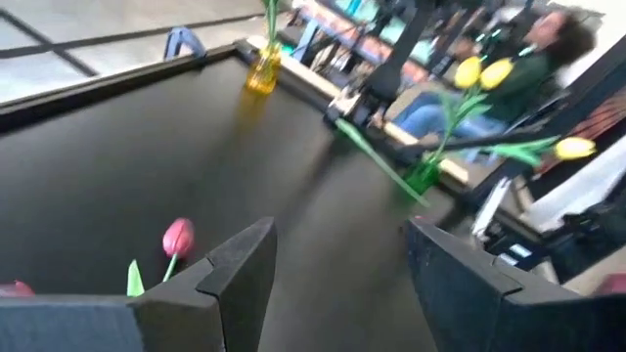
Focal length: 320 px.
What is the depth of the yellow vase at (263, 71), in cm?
68.4
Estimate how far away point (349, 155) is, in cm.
71.1
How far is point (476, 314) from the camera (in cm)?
6.7
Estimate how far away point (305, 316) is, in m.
0.392
